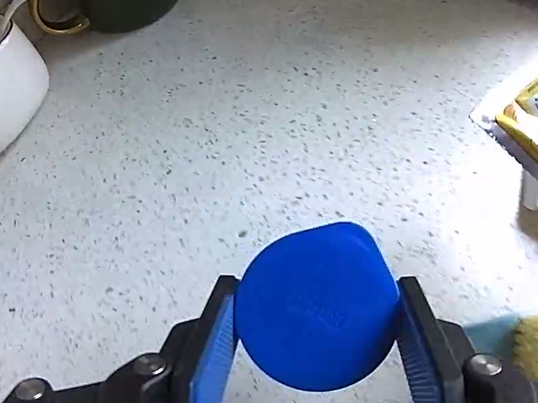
How wide do my fingers need to spread to hold the round blue plastic lid located at column 316, row 299?
(A) 4.3cm
(B) 2.8cm
Answer: (A) 4.3cm
Find the distance between the round blue plastic lid located at column 316, row 299 and the camera.
(A) 17.3cm
(B) 29.1cm
(C) 10.3cm
(D) 48.9cm
Answer: (C) 10.3cm
